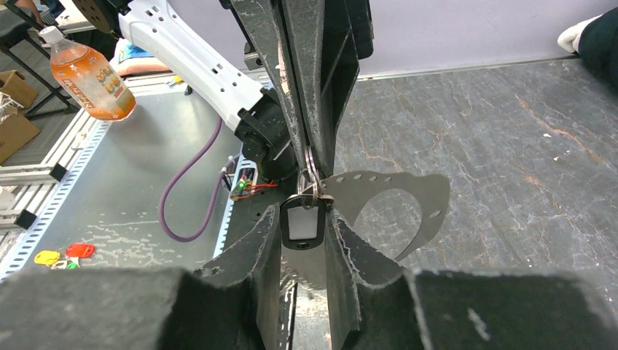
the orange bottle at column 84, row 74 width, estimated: 9.9 cm
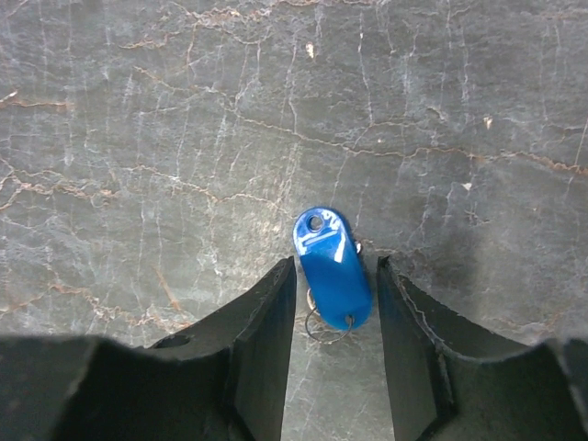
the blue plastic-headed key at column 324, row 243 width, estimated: 2.1 cm
